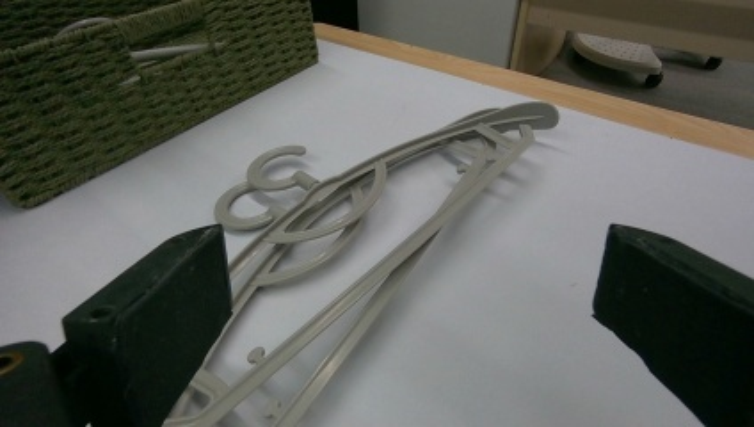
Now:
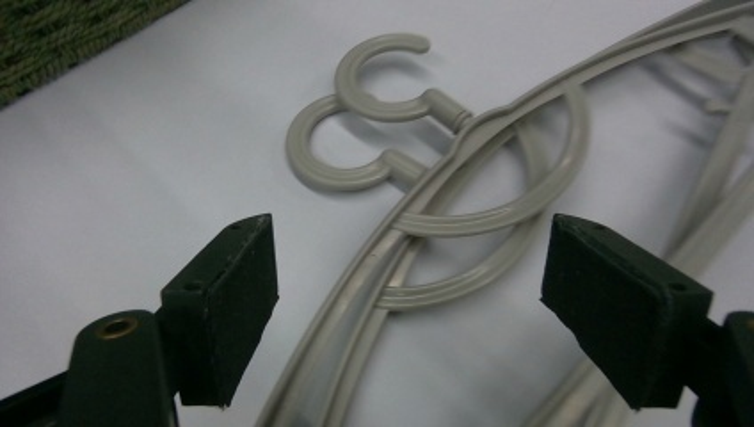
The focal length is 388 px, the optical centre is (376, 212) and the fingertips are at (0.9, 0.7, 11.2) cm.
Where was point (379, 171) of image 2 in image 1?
[266, 217]
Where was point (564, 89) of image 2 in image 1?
[375, 165]
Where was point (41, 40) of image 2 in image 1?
[76, 162]
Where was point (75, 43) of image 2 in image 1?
[95, 164]
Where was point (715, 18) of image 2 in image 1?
[467, 123]
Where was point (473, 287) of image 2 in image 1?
[314, 265]
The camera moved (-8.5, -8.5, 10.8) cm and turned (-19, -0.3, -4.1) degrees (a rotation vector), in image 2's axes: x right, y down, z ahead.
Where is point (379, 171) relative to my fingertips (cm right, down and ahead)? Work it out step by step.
Match in image 1: (266, 217)
Lens distortion: small
With the camera's turn undone = (266, 217) rotated by (19, 0.3, 4.1) degrees = (267, 76)
Shift in x = 267 - 379 = -112 px
Pixels from centre = 267 - 376 = -109 px
Depth = (focal length × move right - pixels from centre × move ahead) / shift = (388 × (-8.5) - (-109) × 10.8) / (-112) = (-3298 - (-1177.2)) / (-112) = -2120.8 / (-112) = 18.9 cm
Right of the camera = (x - centre x) × depth / focal length = (379 - 376) × 18.9 / 388 = 0.1 cm
Down from the camera = (y - centre y) × depth / focal length = (171 - 212) × 18.9 / 388 = -2.0 cm
From the fingertips = (right, down, depth) - fingertips = (0.1, -2.0, 18.9) - (0.9, 0.7, 11.2) = (-0.8, -2.7, 7.7) cm
Between the fingers? no
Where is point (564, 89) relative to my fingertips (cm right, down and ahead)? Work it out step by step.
Match in image 1: (375, 165)
Lens distortion: small
With the camera's turn undone = (375, 165) rotated by (19, 0.3, 4.1) degrees = (386, 24)
Shift in x = 386 - 564 = -178 px
Pixels from centre = 386 - 376 = 10 px
Depth = (focal length × move right - pixels from centre × move ahead) / shift = (388 × (-8.5) - 10 × 10.8) / (-178) = (-3298 - 108) / (-178) = -3406 / (-178) = 19.1 cm
Right of the camera = (x - centre x) × depth / focal length = (564 - 376) × 19.1 / 388 = 9.3 cm
Down from the camera = (y - centre y) × depth / focal length = (89 - 212) × 19.1 / 388 = -6.1 cm
From the fingertips = (right, down, depth) - fingertips = (9.3, -6.1, 19.1) - (0.9, 0.7, 11.2) = (8.4, -6.8, 7.9) cm
Between the fingers? no
